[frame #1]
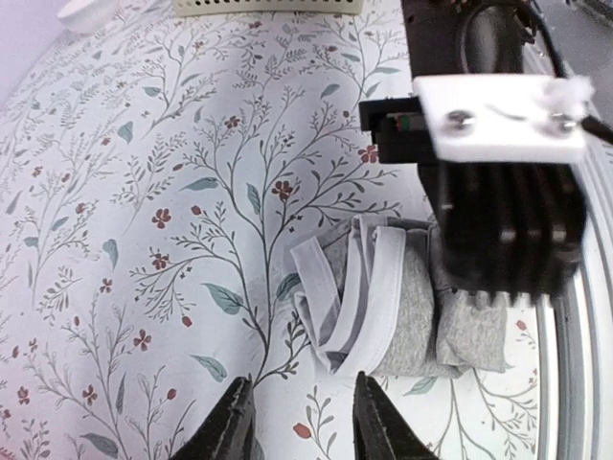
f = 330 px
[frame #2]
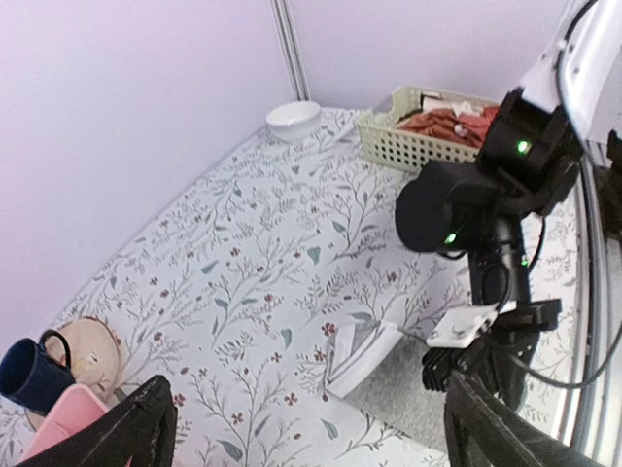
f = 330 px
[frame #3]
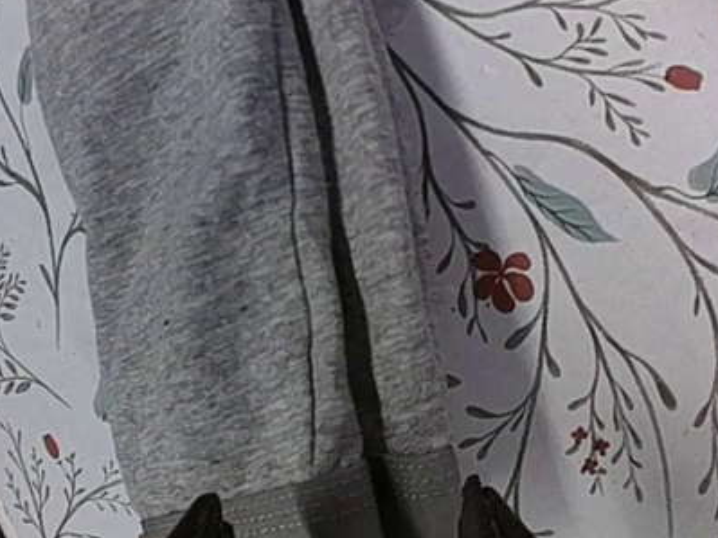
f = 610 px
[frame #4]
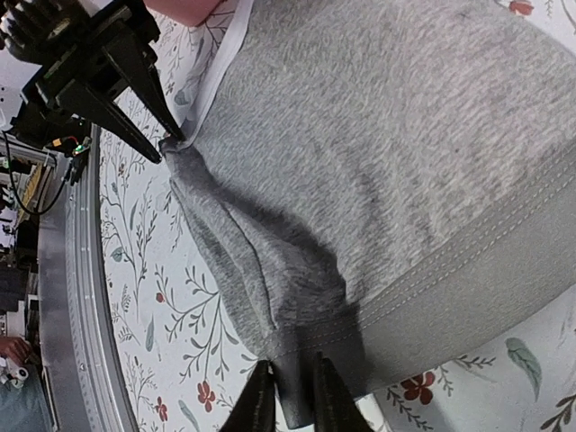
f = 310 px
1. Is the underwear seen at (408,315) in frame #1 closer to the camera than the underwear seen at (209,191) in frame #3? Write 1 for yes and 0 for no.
0
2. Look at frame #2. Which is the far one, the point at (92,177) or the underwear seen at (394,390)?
The point at (92,177).
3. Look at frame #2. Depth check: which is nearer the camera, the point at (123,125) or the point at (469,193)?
The point at (469,193).
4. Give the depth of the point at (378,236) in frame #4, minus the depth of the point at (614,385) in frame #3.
-2.5 cm.
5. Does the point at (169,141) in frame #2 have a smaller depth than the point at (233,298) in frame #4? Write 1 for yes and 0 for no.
0
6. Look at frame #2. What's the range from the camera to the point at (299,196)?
About 56.6 cm.
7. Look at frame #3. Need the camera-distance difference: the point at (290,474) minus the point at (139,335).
About -2.0 cm.
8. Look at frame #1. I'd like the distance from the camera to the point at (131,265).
About 21.9 cm.
